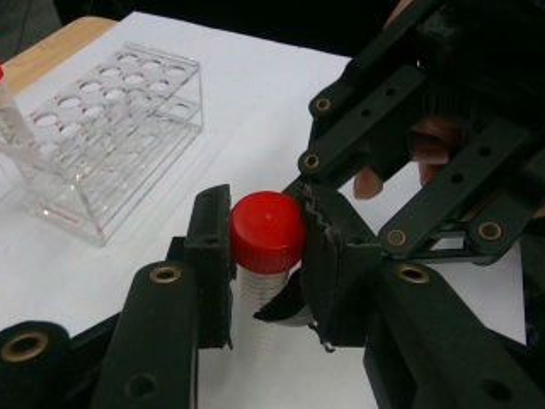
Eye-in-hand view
Give me the width of the rack, please. (in centimeters) -> Just about 10.5 centimeters.
Estimate the actual length of the rack. (in centimeters) -> around 17.9 centimeters
Is the red cap nearer the camera than the rack, or is it the reverse? -> I'd say the red cap.
